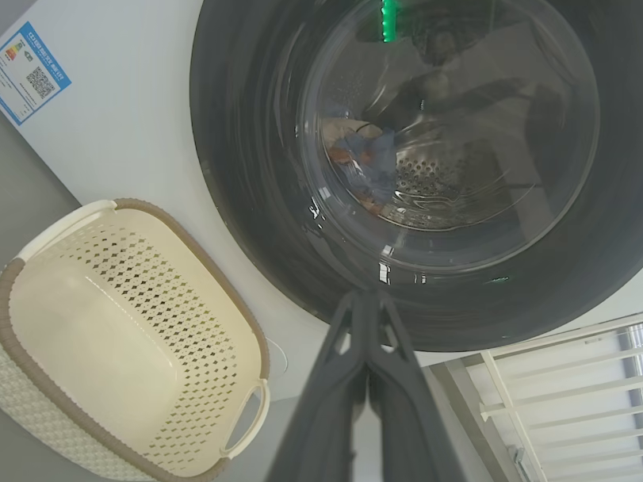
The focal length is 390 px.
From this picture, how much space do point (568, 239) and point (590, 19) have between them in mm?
197

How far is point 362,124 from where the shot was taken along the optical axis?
15.92 inches

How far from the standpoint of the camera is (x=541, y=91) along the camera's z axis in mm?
329

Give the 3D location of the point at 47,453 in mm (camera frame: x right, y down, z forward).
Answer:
(-273, 213, 417)

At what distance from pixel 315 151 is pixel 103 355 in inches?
14.14

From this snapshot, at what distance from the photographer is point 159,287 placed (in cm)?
53.3

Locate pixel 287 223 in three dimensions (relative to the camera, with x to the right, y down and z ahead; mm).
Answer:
(-34, -18, 412)

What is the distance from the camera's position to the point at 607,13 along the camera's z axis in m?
0.26

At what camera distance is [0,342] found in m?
0.30

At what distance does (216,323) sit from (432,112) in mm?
387

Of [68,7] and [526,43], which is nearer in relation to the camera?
[526,43]

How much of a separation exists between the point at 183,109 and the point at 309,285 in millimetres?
226

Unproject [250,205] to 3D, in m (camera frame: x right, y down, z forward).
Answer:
(-0.071, -0.036, 0.409)

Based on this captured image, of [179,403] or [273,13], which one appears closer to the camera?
[273,13]

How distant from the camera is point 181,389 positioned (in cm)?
55.7

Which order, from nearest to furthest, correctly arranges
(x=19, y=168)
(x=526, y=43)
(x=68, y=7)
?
(x=526, y=43)
(x=68, y=7)
(x=19, y=168)

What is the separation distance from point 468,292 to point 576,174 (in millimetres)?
162

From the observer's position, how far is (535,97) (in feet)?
1.10

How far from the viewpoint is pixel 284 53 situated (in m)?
0.34

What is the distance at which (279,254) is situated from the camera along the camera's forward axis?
0.42m

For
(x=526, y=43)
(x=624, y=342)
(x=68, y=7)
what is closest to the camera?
(x=526, y=43)

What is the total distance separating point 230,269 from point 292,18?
31.1 centimetres
